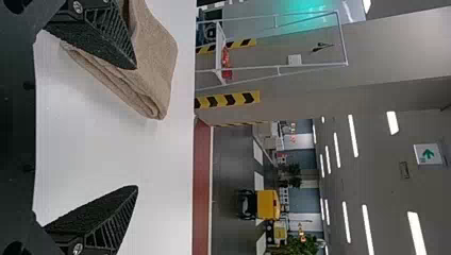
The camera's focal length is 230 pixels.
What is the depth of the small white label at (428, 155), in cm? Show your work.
Real size ≈ 22.8 cm
Edge pixels: (428, 143), (428, 164)
Size in the image = 164 - 143 = 21 px
Depth = focal length × real size / size in the image = 230 × 22.8 / 21 = 249.7 cm
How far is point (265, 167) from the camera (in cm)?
943.9
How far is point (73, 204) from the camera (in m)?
0.287
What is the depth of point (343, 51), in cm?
216.5
